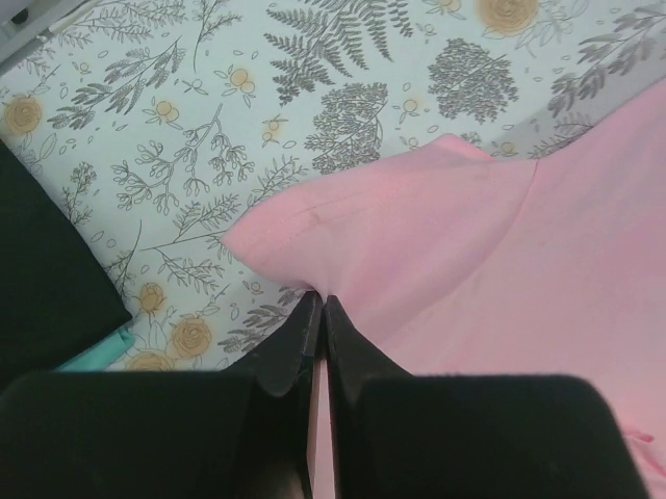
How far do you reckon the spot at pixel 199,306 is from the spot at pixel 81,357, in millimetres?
83 mm
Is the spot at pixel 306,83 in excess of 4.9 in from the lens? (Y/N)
Y
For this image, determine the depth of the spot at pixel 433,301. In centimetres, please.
25.0 cm
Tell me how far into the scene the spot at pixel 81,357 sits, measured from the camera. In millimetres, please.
269 mm
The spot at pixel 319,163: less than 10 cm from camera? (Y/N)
N
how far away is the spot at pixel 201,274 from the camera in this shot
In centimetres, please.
28.1 cm
